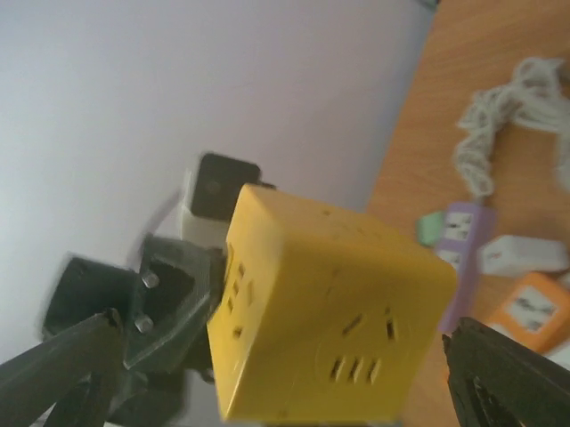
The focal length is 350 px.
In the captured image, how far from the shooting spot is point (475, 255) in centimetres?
40.8

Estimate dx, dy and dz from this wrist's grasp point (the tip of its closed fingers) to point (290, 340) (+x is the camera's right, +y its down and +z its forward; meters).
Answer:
(0.002, 0.000, -0.004)

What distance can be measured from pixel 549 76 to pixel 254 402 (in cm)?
43.3

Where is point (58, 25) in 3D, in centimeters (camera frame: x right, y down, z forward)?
(-34.8, -28.8, 53.7)

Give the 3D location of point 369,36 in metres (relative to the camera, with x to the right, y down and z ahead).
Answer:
(0.170, -0.343, 0.681)

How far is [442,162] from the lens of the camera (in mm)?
526

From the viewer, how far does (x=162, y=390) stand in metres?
0.27

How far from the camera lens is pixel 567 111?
1.132ft

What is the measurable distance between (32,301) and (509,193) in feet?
2.46

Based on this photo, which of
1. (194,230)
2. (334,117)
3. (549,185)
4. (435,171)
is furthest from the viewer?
(334,117)

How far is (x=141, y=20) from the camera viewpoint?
567 mm

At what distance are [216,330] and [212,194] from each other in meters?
0.11

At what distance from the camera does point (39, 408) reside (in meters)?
0.06

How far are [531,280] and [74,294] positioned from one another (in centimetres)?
38.7

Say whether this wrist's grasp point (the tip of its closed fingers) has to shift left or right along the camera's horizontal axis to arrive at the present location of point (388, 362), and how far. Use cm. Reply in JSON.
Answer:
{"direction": "right", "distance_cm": 3.1}

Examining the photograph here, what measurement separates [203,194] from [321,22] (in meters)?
0.56

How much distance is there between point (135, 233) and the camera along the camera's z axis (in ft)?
2.06

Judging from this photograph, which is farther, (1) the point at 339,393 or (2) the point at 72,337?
(1) the point at 339,393

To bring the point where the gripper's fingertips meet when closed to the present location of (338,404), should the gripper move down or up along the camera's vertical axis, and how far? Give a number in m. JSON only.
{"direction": "down", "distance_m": 0.023}

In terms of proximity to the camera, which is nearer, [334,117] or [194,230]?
[194,230]

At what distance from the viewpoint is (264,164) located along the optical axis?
2.198ft

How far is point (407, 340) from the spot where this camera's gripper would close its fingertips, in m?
0.04

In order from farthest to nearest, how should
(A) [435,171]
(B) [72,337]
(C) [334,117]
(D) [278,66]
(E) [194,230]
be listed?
(C) [334,117]
(D) [278,66]
(A) [435,171]
(E) [194,230]
(B) [72,337]

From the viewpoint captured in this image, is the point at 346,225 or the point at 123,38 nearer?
the point at 346,225

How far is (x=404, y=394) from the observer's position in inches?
4.28

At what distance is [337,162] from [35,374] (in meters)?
0.68

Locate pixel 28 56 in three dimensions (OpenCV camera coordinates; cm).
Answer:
(-39.1, -23.8, 53.4)
